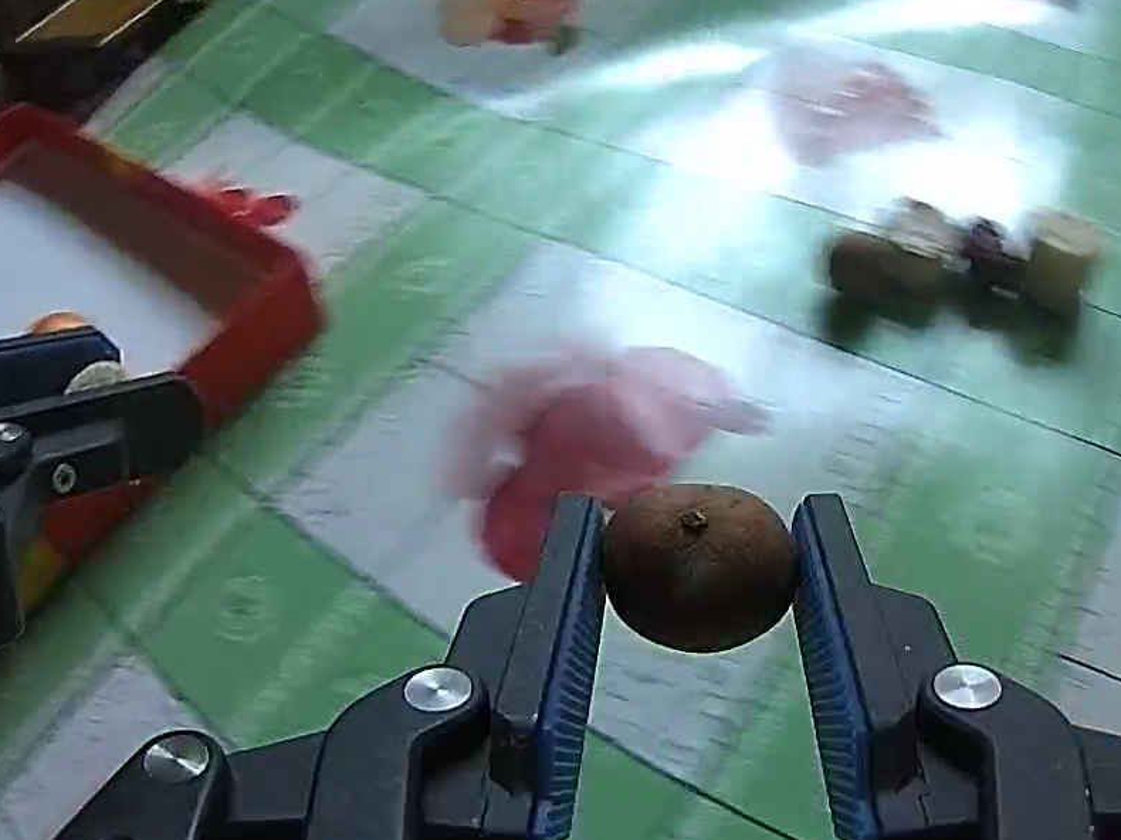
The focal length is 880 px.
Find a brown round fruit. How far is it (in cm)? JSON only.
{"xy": [701, 565], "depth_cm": 10.5}
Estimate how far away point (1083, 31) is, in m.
0.423
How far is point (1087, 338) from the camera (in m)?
0.264
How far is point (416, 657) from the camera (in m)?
0.195
